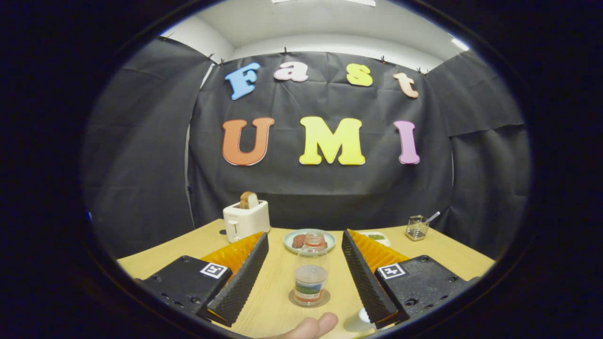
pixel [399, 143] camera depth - 73.8 cm
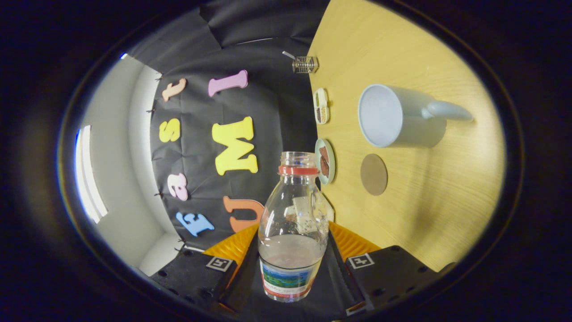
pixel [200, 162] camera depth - 79.3 cm
